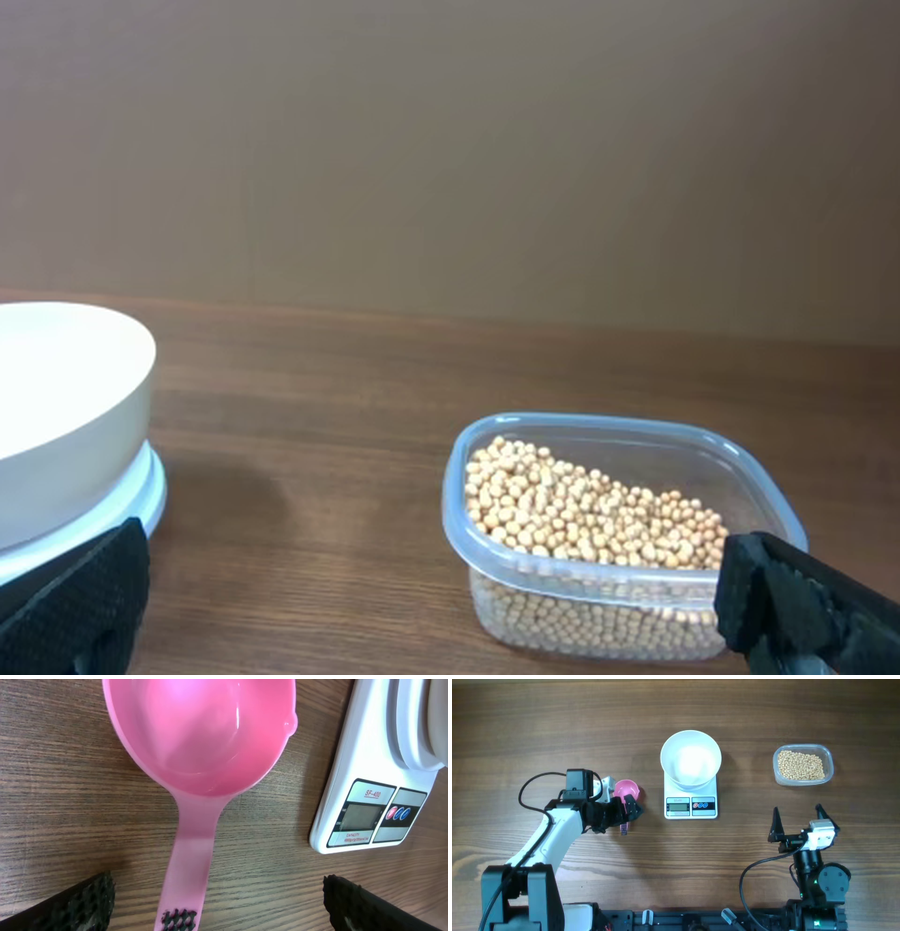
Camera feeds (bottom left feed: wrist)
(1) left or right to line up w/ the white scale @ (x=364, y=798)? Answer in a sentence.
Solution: With the gripper as reference, the white scale @ (x=364, y=798) sits to the right.
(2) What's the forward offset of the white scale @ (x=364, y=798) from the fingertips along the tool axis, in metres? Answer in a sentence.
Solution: Along the gripper's pointing direction, the white scale @ (x=364, y=798) lies ahead of the fingertips by 0.085 metres.
